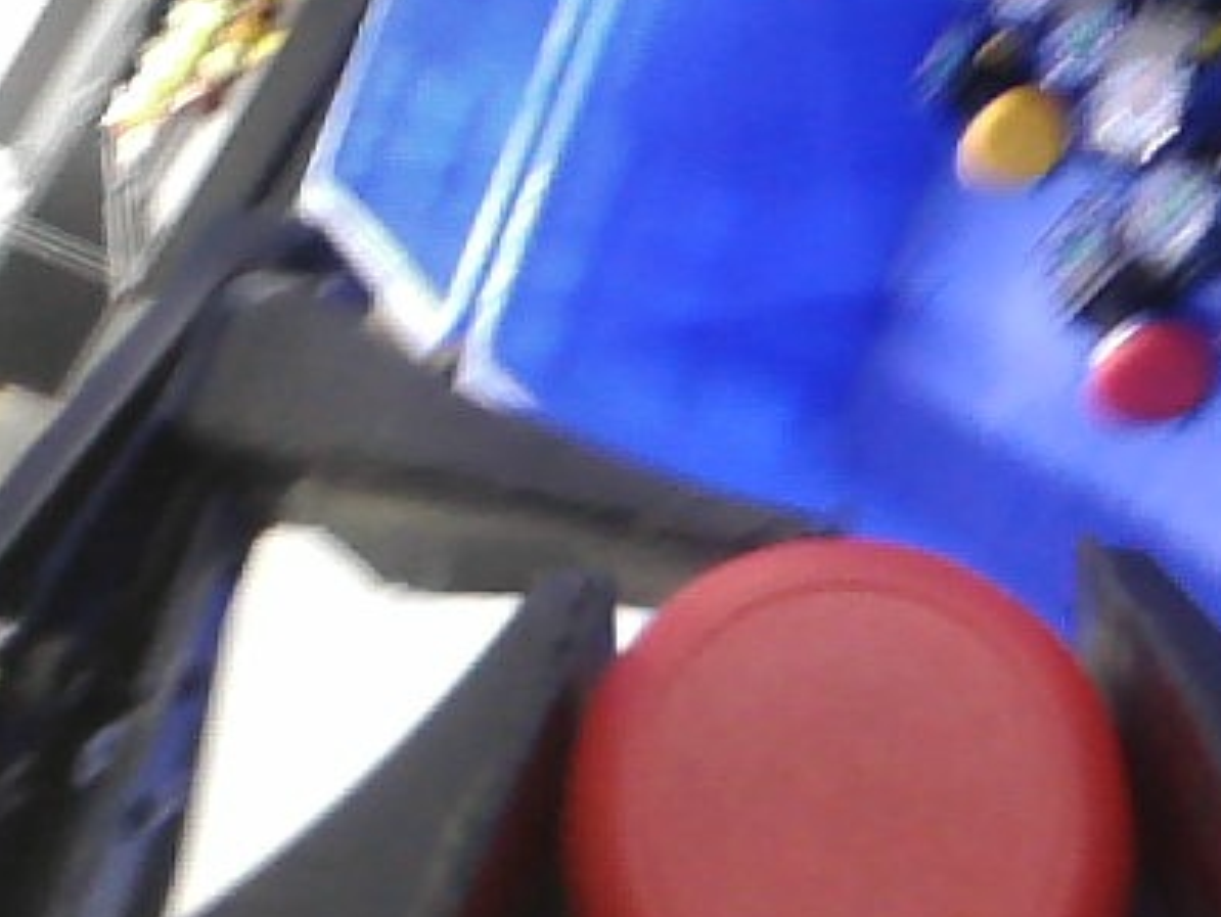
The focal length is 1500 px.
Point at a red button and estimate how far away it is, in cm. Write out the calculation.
Position in the image: (848, 811)
Edge pixels: (572, 788), (1124, 788)
Apparent size = 1124 - 572 = 552 px
Real size: about 3.3 cm
Distance from the camera = focal length * real size / apparent size = 1500 * 3.3 / 552 = 9.0 cm
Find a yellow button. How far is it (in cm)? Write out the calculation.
Position in the image: (1020, 136)
Edge pixels: (971, 184), (1054, 102)
Apparent size = sqrt((1054 - 971)^2 + (184 - 102)^2) = 117 px
Real size: about 4.3 cm
Distance from the camera = focal length * real size / apparent size = 1500 * 4.3 / 117 = 55.1 cm
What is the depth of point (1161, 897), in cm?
9.4
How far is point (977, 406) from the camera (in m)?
0.553
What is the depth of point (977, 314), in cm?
57.2
